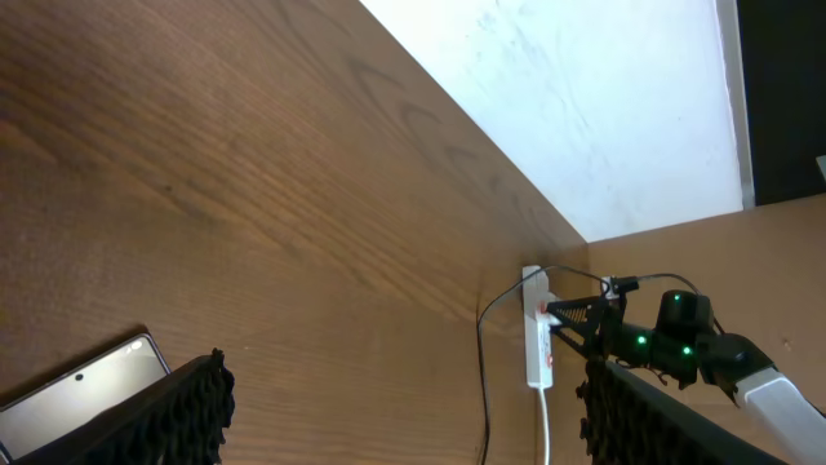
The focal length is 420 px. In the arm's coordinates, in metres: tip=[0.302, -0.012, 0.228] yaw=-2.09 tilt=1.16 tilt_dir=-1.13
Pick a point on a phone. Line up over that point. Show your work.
Phone: pixel (44, 415)
Spot straight below the gripper: (71, 393)
Offset right in the image ≈ -0.008 m
Offset up in the image ≈ -0.010 m
Image right, in the arm's axes = (cos(yaw), sin(yaw)) = (cos(-2.09), sin(-2.09)) = (-0.496, -0.868)
Image up, in the arm's axes = (-sin(yaw), cos(yaw)) = (0.868, -0.496)
Move = offset right * image right + offset up * image up = -0.008 * (-0.496, -0.868) + (-0.010) * (0.868, -0.496) = (-0.005, 0.012) m
Target = tip + move = (0.302, -0.012) + (-0.005, 0.012) = (0.297, 0.000) m
Distance to move = sqrt((-0.005)^2 + 0.012^2) = 0.013 m
Lined up before moving (within 0.02 m)? 0.013 < 0.02, so yes
